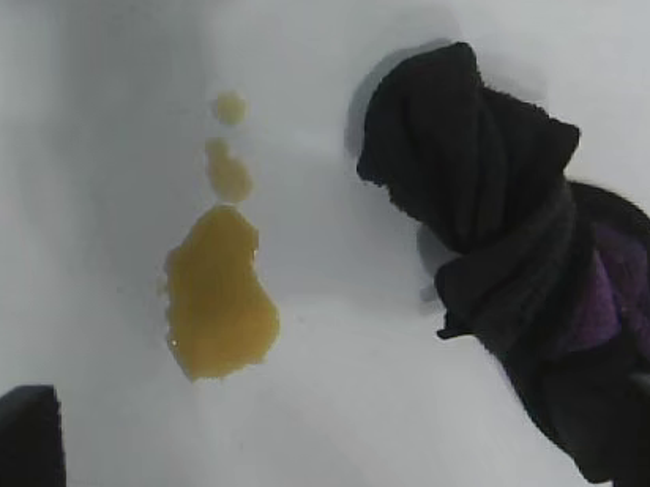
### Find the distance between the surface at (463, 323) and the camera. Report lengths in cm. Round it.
23 cm.

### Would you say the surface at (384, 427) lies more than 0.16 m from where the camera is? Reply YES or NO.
YES.

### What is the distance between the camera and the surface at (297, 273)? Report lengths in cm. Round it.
27 cm.

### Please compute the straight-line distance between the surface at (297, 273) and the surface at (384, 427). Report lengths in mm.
57 mm.

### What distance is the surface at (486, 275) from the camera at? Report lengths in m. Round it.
0.22 m.

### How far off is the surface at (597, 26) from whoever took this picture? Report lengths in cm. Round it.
24 cm.

